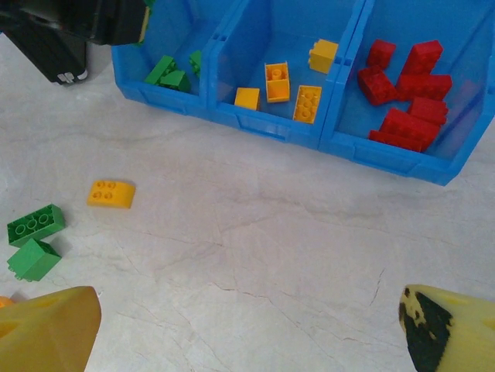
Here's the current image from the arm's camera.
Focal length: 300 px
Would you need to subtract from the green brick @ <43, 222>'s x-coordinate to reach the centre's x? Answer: No.
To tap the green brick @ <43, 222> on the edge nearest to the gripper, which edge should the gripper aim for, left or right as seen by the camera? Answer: Right.
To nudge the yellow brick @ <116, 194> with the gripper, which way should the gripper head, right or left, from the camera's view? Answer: Left.
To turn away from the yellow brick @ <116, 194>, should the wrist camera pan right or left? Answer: Right.
